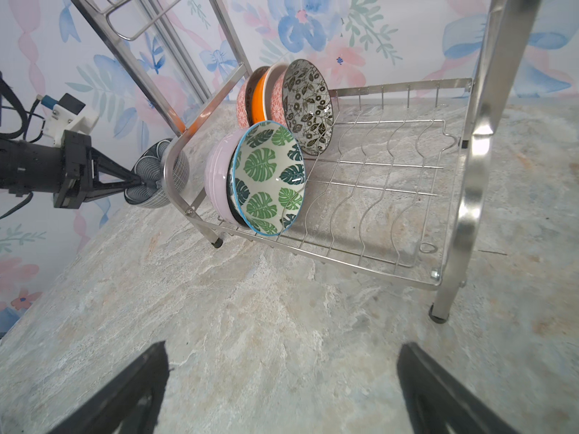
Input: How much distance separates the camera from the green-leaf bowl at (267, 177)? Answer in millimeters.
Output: 333
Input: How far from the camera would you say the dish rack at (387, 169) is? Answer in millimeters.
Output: 364
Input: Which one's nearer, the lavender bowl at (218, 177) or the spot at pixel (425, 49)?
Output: lavender bowl at (218, 177)
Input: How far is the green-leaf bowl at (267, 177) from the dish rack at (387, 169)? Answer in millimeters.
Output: 179
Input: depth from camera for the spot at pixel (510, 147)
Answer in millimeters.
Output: 316
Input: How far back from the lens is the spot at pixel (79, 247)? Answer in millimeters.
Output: 584
